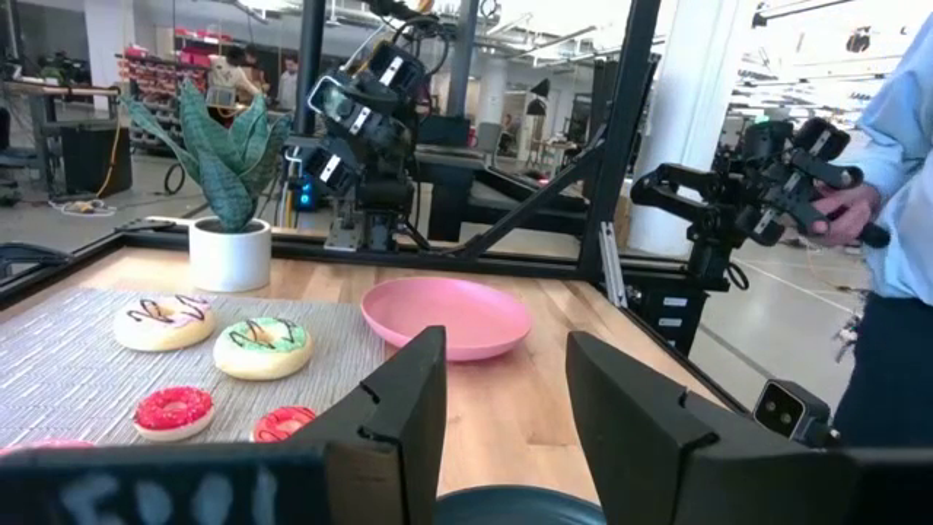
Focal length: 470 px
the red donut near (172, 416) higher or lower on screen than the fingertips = Lower.
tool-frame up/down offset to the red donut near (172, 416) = 153 mm down.
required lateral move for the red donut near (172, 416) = Left.
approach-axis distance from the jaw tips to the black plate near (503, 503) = 134 mm.
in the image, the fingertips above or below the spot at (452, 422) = Above.
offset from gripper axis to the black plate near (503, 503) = 11 mm right / 188 mm down.
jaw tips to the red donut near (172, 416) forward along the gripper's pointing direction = 173 mm.
